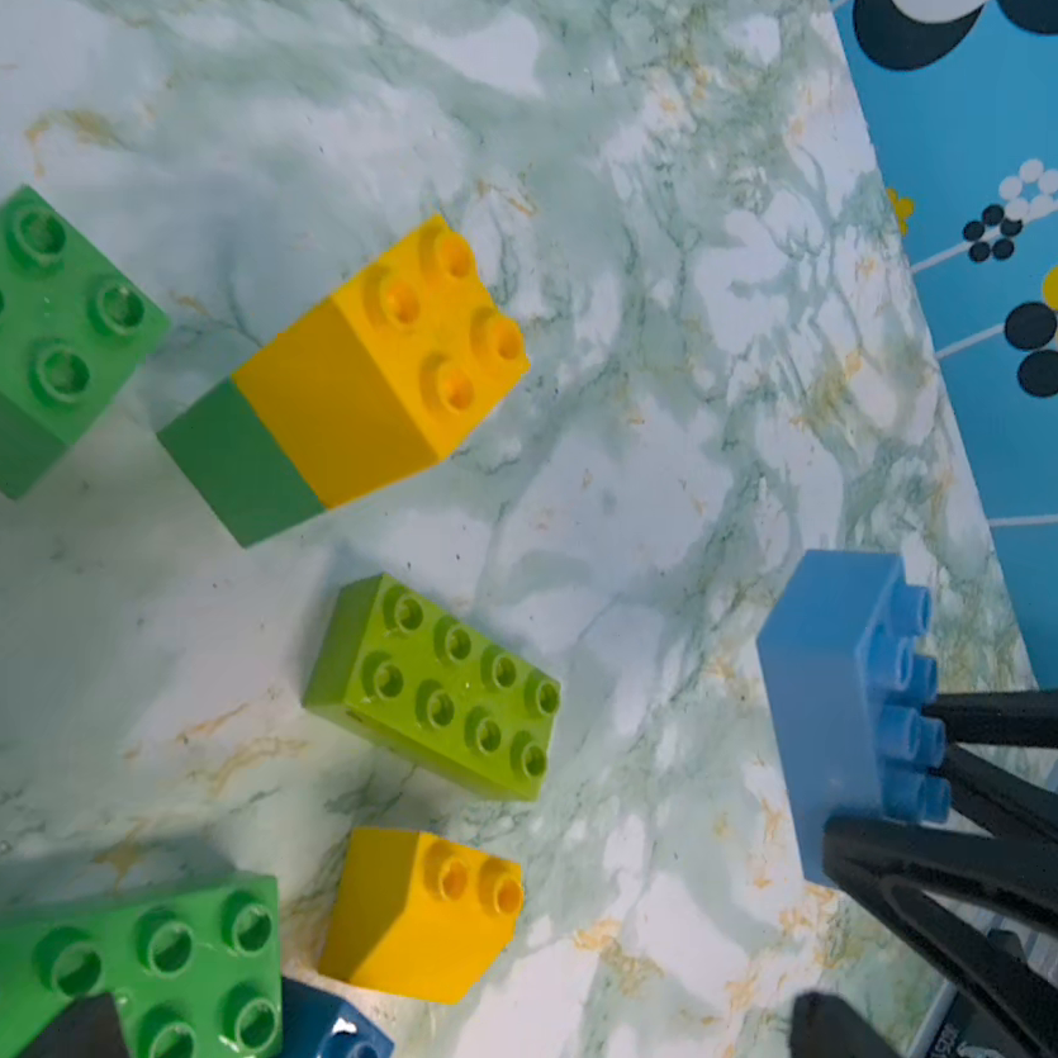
Input: How wide does the hand have to open to take the yellow brick seen at (428, 905), in meters?
Output: approx. 0.04 m
Input: How far away from the viewer does the blue brick seen at (850, 683) sit, in meters?
Output: approx. 0.15 m
Input: Depth estimate for the yellow brick seen at (428, 905), please. (in meters)
Output: approx. 0.18 m
